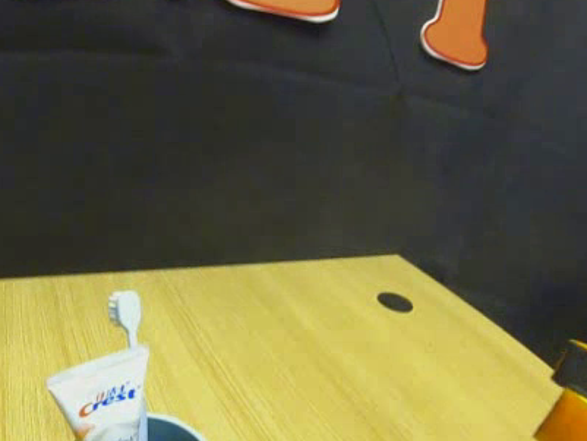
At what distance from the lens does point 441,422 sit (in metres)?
0.413

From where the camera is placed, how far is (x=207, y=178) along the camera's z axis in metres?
0.552

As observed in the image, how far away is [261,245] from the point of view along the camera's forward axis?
0.641 meters

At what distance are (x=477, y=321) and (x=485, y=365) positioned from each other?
0.124 m

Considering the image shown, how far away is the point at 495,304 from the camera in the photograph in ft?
3.478

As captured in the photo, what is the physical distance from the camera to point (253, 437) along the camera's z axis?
344mm

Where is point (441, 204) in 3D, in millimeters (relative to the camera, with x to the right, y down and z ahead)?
(263, -37, 796)

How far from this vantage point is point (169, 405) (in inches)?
14.16

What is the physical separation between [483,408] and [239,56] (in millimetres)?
506

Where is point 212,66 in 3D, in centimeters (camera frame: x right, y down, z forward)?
(-7.6, -19.4, 49.4)

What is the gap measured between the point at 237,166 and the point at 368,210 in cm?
24.1

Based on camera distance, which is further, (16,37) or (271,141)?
(271,141)

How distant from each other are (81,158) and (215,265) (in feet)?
0.809

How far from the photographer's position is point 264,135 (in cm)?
56.5

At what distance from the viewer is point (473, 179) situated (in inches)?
32.01

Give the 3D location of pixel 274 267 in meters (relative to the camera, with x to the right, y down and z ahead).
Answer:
(-0.026, 0.075, 0.665)

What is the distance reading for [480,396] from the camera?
1.556 feet

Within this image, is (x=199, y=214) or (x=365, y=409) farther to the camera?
(x=199, y=214)

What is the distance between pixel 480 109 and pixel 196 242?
549 millimetres

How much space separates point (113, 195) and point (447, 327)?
477mm
